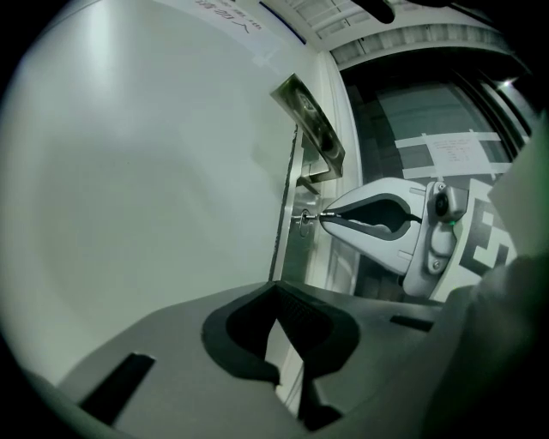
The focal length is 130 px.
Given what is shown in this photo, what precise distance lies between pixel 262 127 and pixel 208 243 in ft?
0.47

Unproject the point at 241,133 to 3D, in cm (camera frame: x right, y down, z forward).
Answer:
(-3.5, -8.9, 11.8)

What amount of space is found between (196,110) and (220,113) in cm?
2.4

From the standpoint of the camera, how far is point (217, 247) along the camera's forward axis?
0.335 feet

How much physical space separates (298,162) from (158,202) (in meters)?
0.16

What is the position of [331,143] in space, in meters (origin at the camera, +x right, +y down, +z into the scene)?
(0.059, -0.079, 0.118)

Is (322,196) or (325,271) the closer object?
(325,271)

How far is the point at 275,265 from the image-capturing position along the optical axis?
0.15 meters

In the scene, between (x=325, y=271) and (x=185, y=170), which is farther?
(x=325, y=271)

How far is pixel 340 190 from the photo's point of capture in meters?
0.22

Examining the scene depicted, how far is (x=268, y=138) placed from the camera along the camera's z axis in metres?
0.14

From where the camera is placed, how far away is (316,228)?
197 millimetres

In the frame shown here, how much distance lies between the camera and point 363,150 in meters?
0.47

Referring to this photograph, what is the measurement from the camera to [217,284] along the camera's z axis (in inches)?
3.93

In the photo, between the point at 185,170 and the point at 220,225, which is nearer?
the point at 185,170

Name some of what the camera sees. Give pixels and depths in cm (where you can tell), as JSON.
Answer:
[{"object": "taped paper notice", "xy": [455, 155]}, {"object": "small metal key", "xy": [322, 215], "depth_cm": 14.6}]

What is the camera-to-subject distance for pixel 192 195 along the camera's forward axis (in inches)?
3.49

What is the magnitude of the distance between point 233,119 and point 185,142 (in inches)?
2.29
